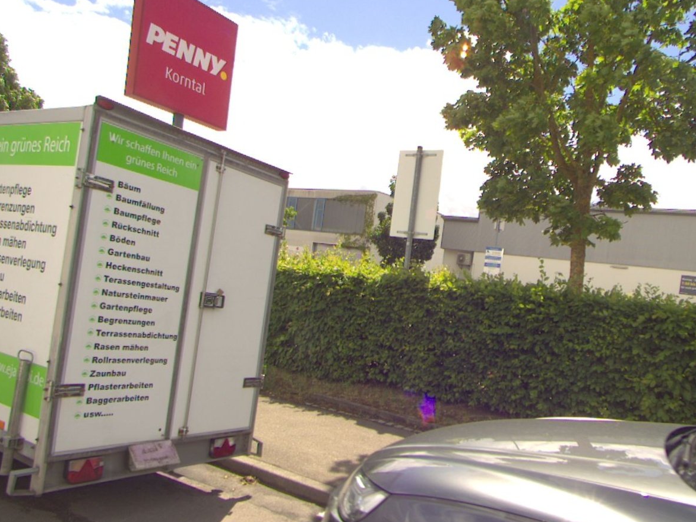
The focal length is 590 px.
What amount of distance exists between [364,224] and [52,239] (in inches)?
1932

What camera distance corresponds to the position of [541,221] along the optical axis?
680cm

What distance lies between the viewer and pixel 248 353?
14.0 ft

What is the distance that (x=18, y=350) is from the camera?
347 cm

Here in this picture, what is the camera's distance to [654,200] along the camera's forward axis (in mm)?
6476

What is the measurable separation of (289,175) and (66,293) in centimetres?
174

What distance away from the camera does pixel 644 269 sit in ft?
122

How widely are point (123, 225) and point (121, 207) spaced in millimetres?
102

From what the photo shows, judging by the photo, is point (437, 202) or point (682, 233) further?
point (682, 233)

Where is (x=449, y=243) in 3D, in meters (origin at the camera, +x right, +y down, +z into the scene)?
(8.20, -1.32, 46.77)

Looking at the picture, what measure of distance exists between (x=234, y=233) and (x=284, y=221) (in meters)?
0.46

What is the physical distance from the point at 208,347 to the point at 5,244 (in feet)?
4.15

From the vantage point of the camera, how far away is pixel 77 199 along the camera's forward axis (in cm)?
327

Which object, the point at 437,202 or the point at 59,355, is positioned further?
the point at 437,202

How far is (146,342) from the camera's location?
3.62 m

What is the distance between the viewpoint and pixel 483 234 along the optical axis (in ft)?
148

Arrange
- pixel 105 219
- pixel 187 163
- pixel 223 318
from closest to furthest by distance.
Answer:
pixel 105 219 < pixel 187 163 < pixel 223 318

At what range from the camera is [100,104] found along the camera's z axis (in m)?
3.30

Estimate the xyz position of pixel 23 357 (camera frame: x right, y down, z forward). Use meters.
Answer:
(-1.75, 0.51, 3.40)

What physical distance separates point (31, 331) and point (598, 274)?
4059 centimetres

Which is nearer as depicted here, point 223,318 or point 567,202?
point 223,318

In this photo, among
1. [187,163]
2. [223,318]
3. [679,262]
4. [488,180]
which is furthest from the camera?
[679,262]

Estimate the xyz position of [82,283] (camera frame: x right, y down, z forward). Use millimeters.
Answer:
(-1405, 126, 3340)
